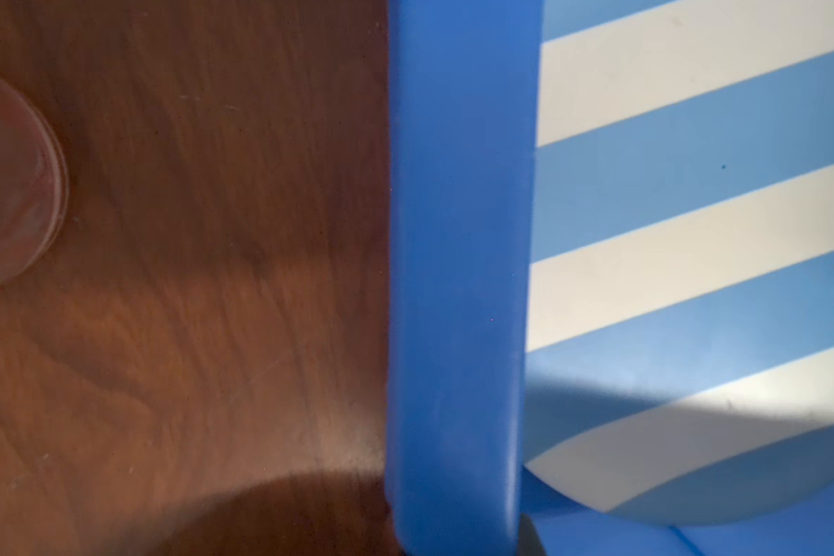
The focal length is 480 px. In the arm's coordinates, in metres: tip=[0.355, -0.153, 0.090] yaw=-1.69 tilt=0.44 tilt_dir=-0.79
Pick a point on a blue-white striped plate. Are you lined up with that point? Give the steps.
Blue-white striped plate: at (770, 86)
Spot straight below the gripper: (469, 540)
Error right in the picture ≈ 0.121 m
Error up in the picture ≈ 0.099 m
Picture right, in the arm's axes = (cos(yaw), sin(yaw)) = (cos(-1.69), sin(-1.69)) = (-0.119, -0.993)
Picture up, in the arm's axes = (-sin(yaw), cos(yaw)) = (0.993, -0.119)
Move = error right × picture right + error up × picture up = 0.121 × (-0.119, -0.993) + 0.099 × (0.993, -0.119) = (0.084, -0.132) m
Target = tip + move = (0.355, -0.153) + (0.084, -0.132) = (0.439, -0.285) m
Length of the move = √(0.084² + (-0.132)²) = 0.156 m
Lined up (within 0.02 m)? 0.156 ≥ 0.02, so no
